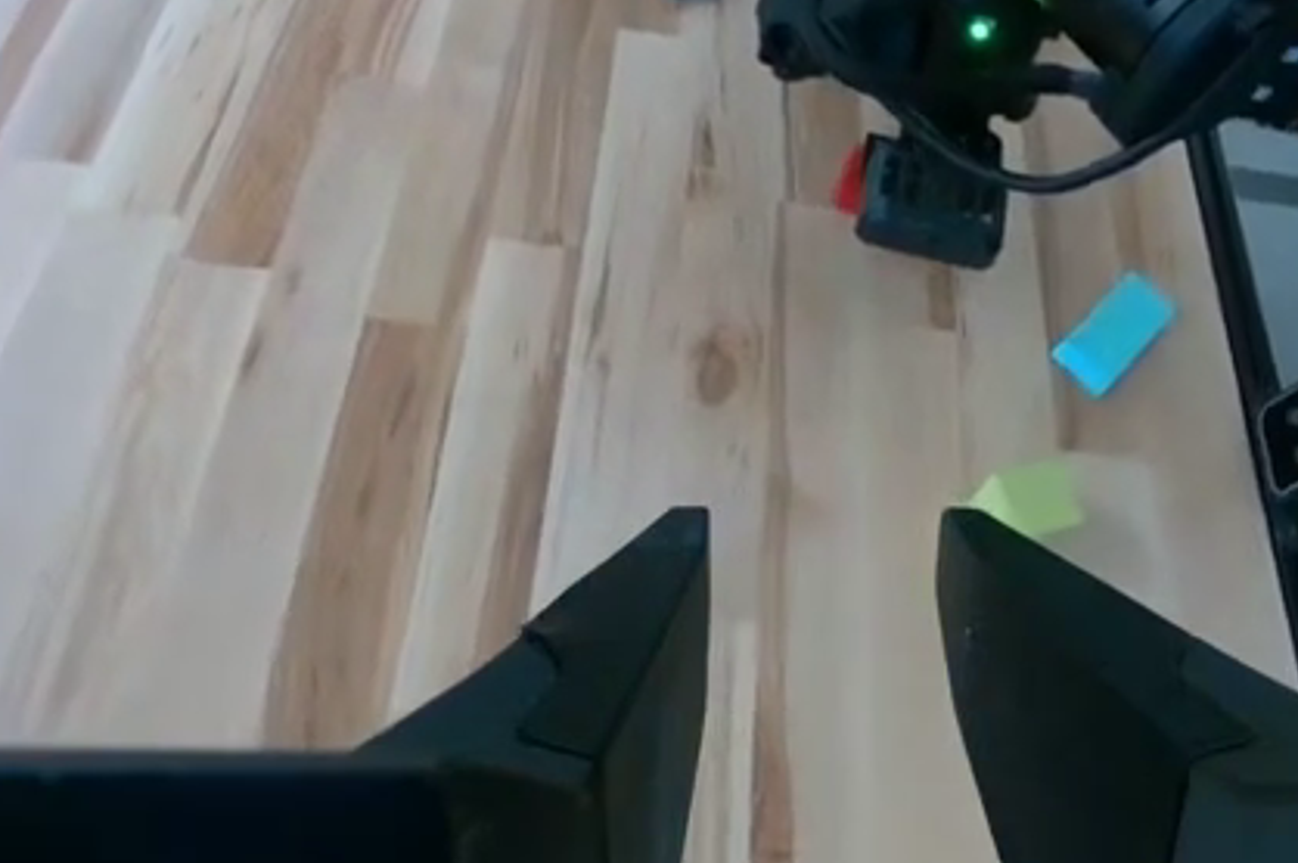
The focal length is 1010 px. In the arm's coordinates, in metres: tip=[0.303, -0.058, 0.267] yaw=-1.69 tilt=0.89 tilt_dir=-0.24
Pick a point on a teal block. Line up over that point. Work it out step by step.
Teal block: pixel (1103, 346)
Where the gripper would land: (669, 841)
Gap right in the picture ≈ 0.192 m
Gap up in the picture ≈ 0.210 m
Picture right, in the arm's axes = (cos(yaw), sin(yaw)) = (cos(-1.69), sin(-1.69)) = (-0.119, -0.993)
Picture up, in the arm's axes = (-sin(yaw), cos(yaw)) = (0.993, -0.119)
Move = gap right × picture right + gap up × picture up = 0.192 × (-0.119, -0.993) + 0.210 × (0.993, -0.119) = (0.186, -0.216) m
Target = tip + move = (0.303, -0.058) + (0.186, -0.216) = (0.489, -0.274) m
Distance to move = √(0.186² + (-0.216)²) = 0.285 m
Lined up already (within 0.02 m)? 0.285 ≥ 0.02, so no
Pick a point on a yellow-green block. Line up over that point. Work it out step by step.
Yellow-green block: pixel (1029, 498)
Where the gripper would land: (669, 841)
Gap right in the picture ≈ 0.137 m
Gap up in the picture ≈ 0.123 m
Picture right, in the arm's axes = (cos(yaw), sin(yaw)) = (cos(-1.69), sin(-1.69)) = (-0.119, -0.993)
Picture up, in the arm's axes = (-sin(yaw), cos(yaw)) = (0.993, -0.119)
Move = gap right × picture right + gap up × picture up = 0.137 × (-0.119, -0.993) + 0.123 × (0.993, -0.119) = (0.106, -0.151) m
Target = tip + move = (0.303, -0.058) + (0.106, -0.151) = (0.409, -0.209) m
Distance to move = √(0.106² + (-0.151)²) = 0.184 m
Lined up already (within 0.02 m)? 0.184 ≥ 0.02, so no
